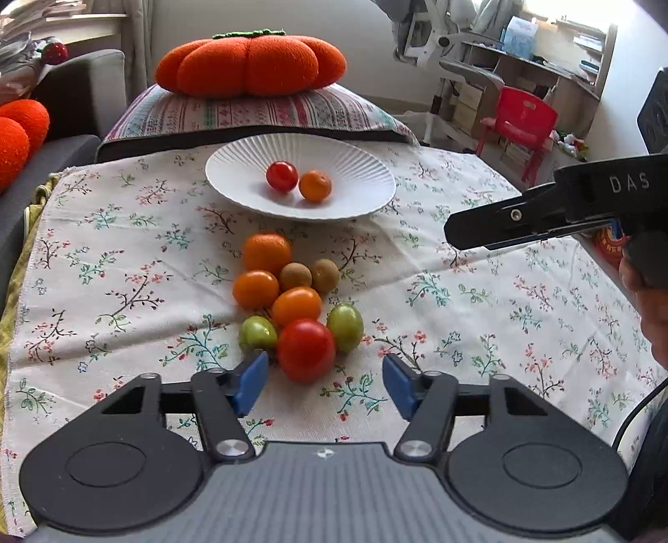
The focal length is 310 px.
- Between the small red tomato at (282, 176) and the floral cloth, which is at greater depth?
- The small red tomato is further away.
- From this photo, how wide is the big red tomato at (306, 349)?
- About 0.038 m across.
- What distance separates the striped pillow from the camera?
- 0.439 m, roughly.
- Please compare the big red tomato at (306, 349) and the orange pumpkin cushion and say which is nearer to the camera.
- Looks like the big red tomato.
- What's nearer the camera in this picture, the red chair or the small orange fruit?
- The closer one is the small orange fruit.
